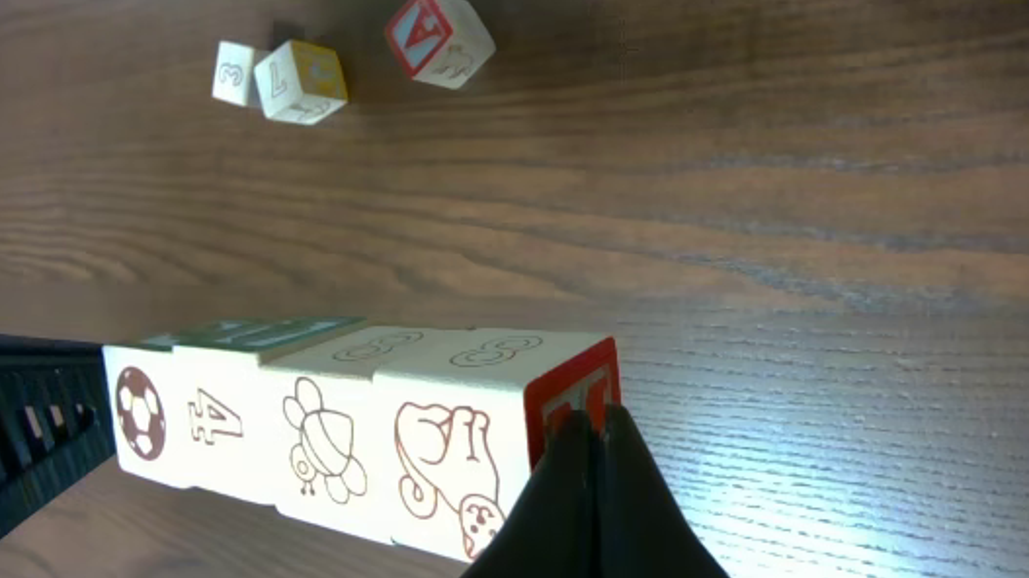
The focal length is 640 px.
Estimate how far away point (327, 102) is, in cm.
32.3
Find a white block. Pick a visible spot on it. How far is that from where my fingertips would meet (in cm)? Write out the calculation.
Where the fingertips would meet: pixel (578, 460), depth ~ 9.5 cm
White block: pixel (440, 41), depth ~ 26.3 cm
Forward = object depth - fingertip depth = 26.3 - 9.5 = 16.8 cm
Right of the fingertips ~ -5.8 cm
Down from the fingertips ~ -11.2 cm
Total distance = sqrt(forward**2 + right**2 + down**2) = sqrt(16.8**2 + (-5.8)**2 + (-11.2)**2) = 21.0 cm
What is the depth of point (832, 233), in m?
0.22
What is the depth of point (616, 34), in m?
0.26
